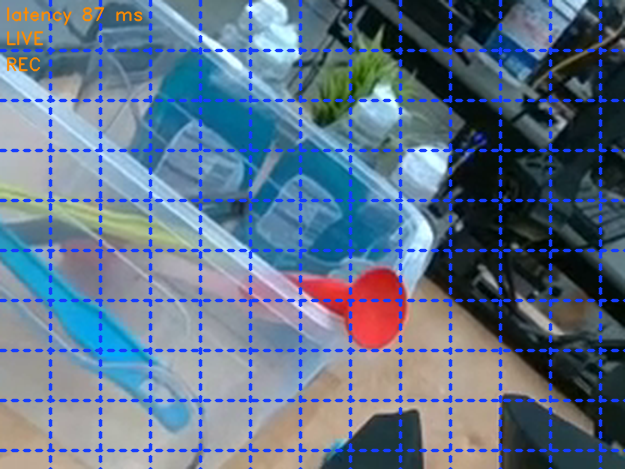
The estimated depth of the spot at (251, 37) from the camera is 47.5 cm.
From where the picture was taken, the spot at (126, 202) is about 26.5 cm away.
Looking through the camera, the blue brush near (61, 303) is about 29.8 cm away.
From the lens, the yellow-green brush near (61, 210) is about 27.9 cm away.
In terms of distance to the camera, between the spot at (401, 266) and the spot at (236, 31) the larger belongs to the spot at (236, 31).
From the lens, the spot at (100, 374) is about 30.7 cm away.
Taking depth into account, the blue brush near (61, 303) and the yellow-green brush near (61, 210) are 4.3 cm apart.
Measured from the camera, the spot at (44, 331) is 30.8 cm away.
